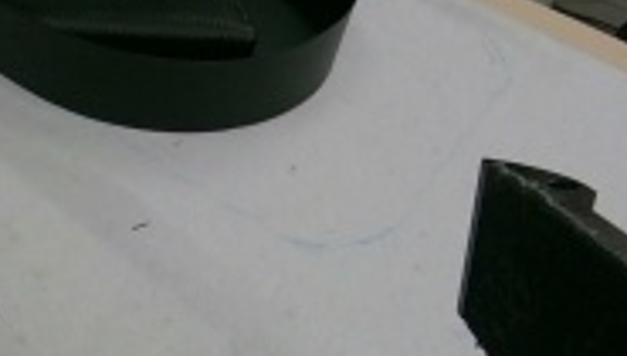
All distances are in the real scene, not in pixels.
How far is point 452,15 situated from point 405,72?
63 mm

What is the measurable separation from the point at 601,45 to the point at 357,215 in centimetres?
20.4

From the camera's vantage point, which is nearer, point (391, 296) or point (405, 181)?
point (391, 296)

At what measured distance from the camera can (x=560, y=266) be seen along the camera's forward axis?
0.10 metres

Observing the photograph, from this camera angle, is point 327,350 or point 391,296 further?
point 391,296

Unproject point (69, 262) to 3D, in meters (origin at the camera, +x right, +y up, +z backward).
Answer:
(-0.069, -0.024, -0.200)

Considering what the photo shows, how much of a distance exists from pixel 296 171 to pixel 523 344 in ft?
0.52

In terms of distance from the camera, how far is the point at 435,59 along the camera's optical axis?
0.34 m

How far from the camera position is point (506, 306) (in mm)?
109

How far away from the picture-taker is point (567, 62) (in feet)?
1.18

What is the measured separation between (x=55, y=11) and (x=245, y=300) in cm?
13.2

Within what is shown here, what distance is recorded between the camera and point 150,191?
23.0 centimetres

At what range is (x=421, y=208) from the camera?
0.26 metres

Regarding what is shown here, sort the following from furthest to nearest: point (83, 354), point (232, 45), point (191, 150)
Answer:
point (232, 45)
point (191, 150)
point (83, 354)

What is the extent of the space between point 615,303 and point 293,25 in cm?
25.3

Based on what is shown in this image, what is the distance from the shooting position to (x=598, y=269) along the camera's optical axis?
91 mm

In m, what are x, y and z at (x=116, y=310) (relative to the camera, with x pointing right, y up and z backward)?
(-0.053, -0.036, -0.193)

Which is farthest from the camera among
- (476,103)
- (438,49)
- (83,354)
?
(438,49)

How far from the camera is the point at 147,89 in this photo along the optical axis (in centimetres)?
24.1

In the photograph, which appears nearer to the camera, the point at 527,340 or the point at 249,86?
the point at 527,340

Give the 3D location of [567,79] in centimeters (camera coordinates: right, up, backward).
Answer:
(10.6, 4.1, -34.9)

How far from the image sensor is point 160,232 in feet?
0.72

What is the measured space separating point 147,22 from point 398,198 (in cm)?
11.0
